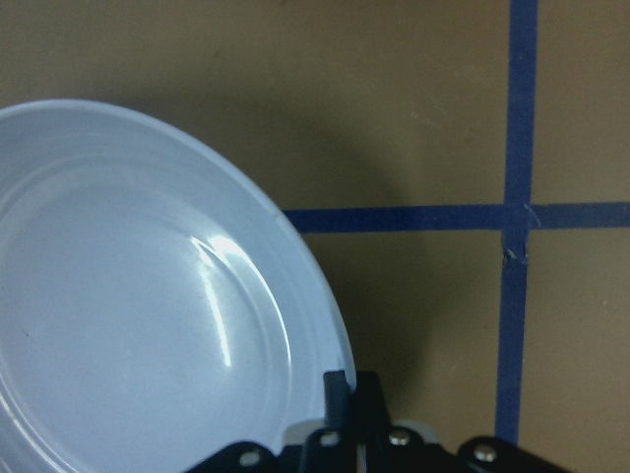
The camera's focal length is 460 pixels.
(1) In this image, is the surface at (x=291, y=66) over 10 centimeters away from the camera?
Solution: Yes.
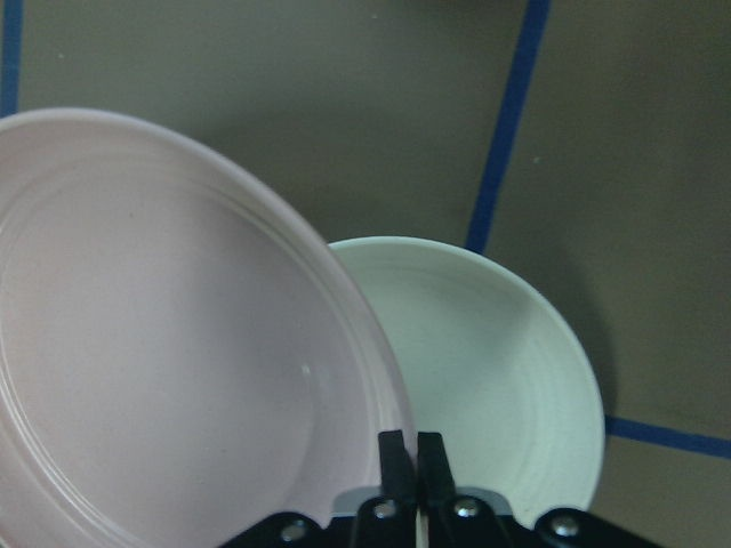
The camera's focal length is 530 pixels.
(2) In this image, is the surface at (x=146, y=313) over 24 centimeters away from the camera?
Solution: No.
